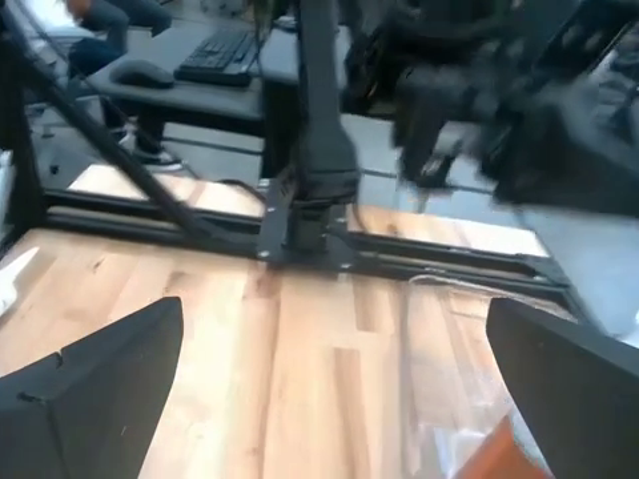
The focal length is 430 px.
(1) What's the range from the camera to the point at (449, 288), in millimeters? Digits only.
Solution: 603
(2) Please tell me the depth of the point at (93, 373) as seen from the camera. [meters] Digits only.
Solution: 0.065
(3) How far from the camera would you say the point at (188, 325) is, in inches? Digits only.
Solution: 18.3
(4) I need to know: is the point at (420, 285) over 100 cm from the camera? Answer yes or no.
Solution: No
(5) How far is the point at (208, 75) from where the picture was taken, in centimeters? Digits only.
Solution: 88.2
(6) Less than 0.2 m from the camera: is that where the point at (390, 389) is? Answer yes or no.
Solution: No
